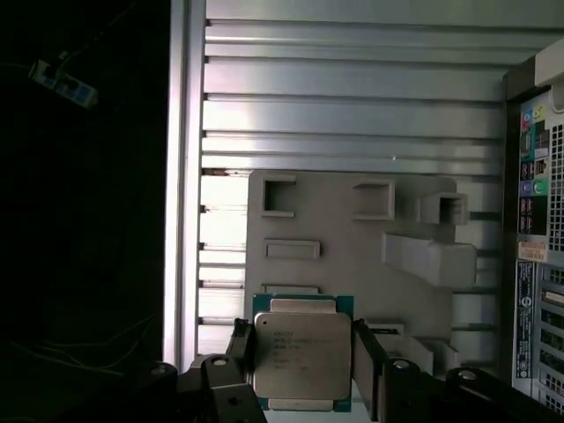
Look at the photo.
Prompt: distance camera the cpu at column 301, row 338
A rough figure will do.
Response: Somewhere near 15 cm.

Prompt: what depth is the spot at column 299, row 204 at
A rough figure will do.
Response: Close to 36 cm.

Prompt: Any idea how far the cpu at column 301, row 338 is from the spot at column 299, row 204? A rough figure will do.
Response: They're about 22 cm apart.

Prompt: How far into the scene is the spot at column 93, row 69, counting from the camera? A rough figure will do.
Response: The depth is 118 cm.

